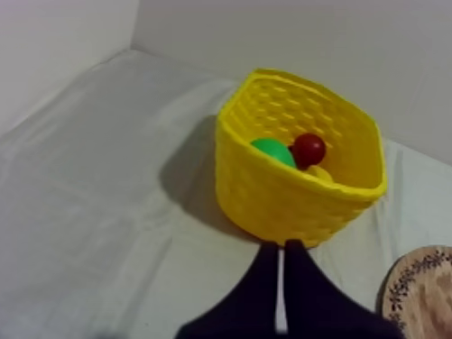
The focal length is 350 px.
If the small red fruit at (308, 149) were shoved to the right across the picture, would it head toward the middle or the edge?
the edge
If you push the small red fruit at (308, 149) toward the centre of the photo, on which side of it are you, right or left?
right
